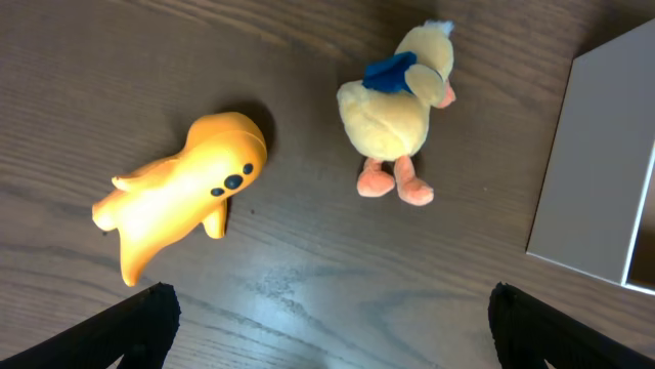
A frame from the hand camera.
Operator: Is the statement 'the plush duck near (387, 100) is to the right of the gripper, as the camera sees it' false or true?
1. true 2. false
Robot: 1
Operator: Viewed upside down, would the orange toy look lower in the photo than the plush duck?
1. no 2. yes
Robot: 1
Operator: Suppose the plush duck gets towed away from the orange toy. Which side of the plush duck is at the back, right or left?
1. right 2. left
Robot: 2
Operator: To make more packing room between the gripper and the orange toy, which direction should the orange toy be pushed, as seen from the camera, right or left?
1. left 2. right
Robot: 1
